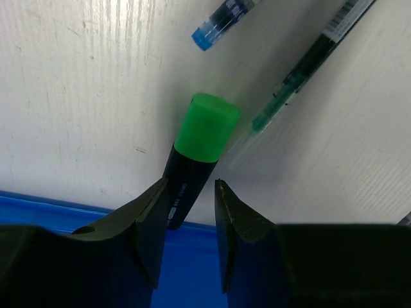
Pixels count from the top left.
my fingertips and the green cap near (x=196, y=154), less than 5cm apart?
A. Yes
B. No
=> A
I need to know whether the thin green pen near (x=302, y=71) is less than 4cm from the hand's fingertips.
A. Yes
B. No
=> B
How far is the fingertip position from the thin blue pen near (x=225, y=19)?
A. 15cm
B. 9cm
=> B
